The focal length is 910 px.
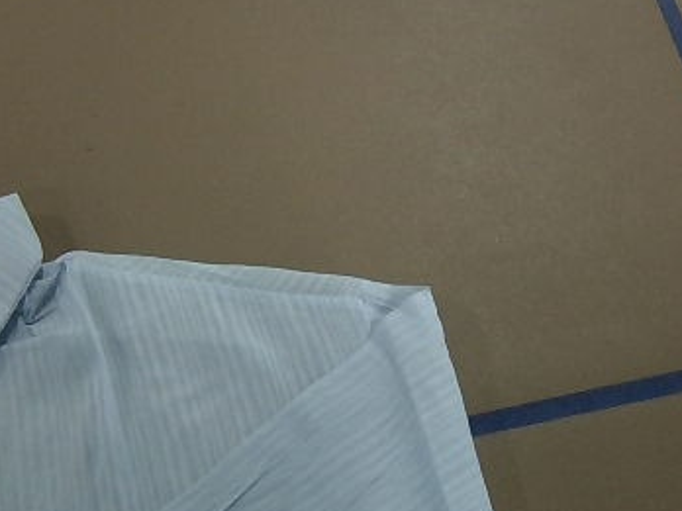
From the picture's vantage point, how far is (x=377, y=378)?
16.12 inches

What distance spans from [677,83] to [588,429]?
0.647 feet

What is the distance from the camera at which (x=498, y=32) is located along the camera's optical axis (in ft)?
1.63

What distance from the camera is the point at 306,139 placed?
0.48m

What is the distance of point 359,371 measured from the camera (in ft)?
1.35

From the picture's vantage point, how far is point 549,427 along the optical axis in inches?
15.74

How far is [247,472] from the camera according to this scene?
397 millimetres

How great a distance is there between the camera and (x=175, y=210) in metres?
0.47

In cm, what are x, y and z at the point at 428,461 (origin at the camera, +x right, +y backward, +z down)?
(3.8, -39.0, 8.9)

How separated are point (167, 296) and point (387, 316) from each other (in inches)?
4.26

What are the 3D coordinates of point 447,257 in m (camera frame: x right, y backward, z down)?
(0.052, -0.440, 0.001)

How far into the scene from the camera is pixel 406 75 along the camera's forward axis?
1.606ft

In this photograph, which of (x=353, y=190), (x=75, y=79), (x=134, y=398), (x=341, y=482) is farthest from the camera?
(x=75, y=79)

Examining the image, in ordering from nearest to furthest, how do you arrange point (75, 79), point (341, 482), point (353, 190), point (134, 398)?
point (341, 482) < point (134, 398) < point (353, 190) < point (75, 79)

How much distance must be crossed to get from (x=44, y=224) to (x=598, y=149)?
0.936ft

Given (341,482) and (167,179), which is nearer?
(341,482)

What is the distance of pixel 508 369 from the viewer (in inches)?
16.27

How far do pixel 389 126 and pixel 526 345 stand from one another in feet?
0.46

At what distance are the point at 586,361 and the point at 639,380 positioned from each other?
0.03 m

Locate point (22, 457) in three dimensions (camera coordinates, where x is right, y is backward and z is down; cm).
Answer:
(-14.0, -40.8, 8.9)

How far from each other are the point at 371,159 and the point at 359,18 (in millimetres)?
93

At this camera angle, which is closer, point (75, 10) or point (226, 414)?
point (226, 414)

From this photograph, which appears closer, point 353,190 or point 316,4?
point 353,190
